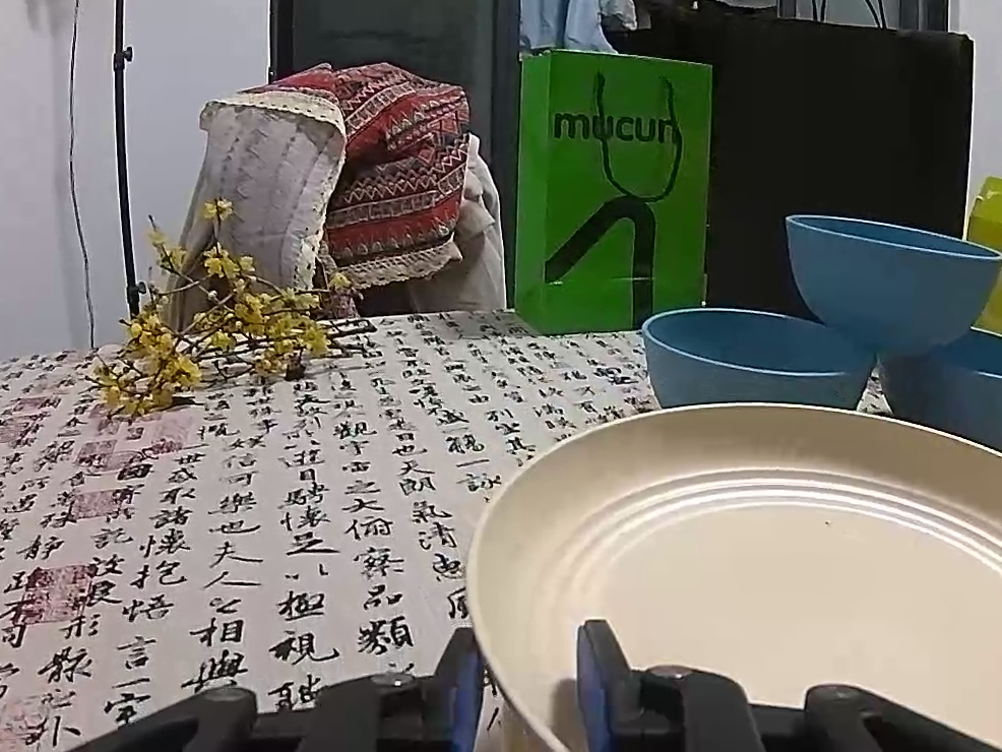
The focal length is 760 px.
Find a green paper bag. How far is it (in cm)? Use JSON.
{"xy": [611, 130], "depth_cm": 67.4}
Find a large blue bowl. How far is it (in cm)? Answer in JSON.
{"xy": [989, 387], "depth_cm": 43.0}
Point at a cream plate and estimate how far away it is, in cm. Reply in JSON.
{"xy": [780, 548], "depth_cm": 23.1}
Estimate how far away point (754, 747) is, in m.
0.080
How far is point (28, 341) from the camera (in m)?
1.490
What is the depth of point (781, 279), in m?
0.737
